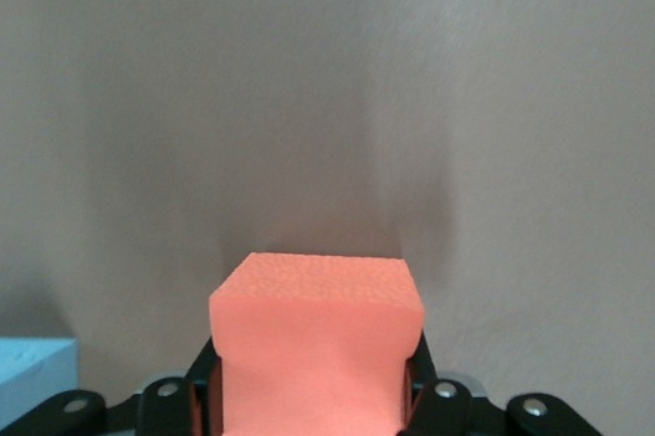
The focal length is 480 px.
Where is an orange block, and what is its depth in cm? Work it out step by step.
Position in the image: (316, 333)
Edge pixels: (222, 364), (404, 365)
Span in the image = sqrt((404 - 222)^2 + (365 - 364)^2) = 182 px
Real span: about 4.9 cm
Depth = focal length * real span / span in the image = 480 * 4.9 / 182 = 12.9 cm
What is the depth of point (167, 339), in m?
0.192
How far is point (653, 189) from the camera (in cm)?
18.6
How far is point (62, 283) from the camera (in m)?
0.194
